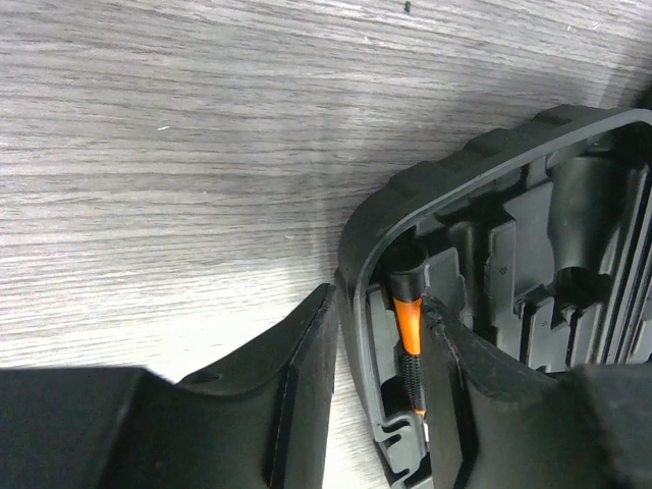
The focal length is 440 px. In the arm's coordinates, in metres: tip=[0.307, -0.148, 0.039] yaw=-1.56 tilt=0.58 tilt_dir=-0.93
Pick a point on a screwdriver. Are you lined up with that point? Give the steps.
Screwdriver: at (405, 257)
Going straight down, the gripper lands at: (374, 297)
Offset right in the image ≈ 0.011 m
Offset up in the image ≈ 0.013 m
Image right, in the arm's axes = (cos(yaw), sin(yaw)) = (cos(-1.56), sin(-1.56)) = (0.011, -1.000)
Image up, in the arm's axes = (-sin(yaw), cos(yaw)) = (1.000, 0.011)
Move = offset right · image right + offset up · image up = 0.011 · (0.011, -1.000) + 0.013 · (1.000, 0.011) = (0.013, -0.011) m
Target = tip + move = (0.307, -0.148) + (0.013, -0.011) = (0.320, -0.159) m
Distance to move = √(0.013² + (-0.011)²) = 0.017 m
Lined up (within 0.02 m)? 0.017 < 0.02, so yes
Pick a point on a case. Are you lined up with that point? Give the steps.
Case: at (600, 236)
Going straight down, the gripper lands at: (374, 297)
Offset right in the image ≈ 0.127 m
Offset up in the image ≈ -0.014 m, after correcting for the viewing angle (in raw pixels, the point is above the landing spot)
Image right, in the arm's axes = (cos(yaw), sin(yaw)) = (cos(-1.56), sin(-1.56)) = (0.011, -1.000)
Image up, in the arm's axes = (-sin(yaw), cos(yaw)) = (1.000, 0.011)
Move = offset right · image right + offset up · image up = 0.127 · (0.011, -1.000) + (-0.014) · (1.000, 0.011) = (-0.013, -0.127) m
Target = tip + move = (0.307, -0.148) + (-0.013, -0.127) = (0.294, -0.275) m
Distance to move = √((-0.013)² + (-0.127)²) = 0.128 m
Lined up (within 0.02 m)? 0.128 ≥ 0.02, so no
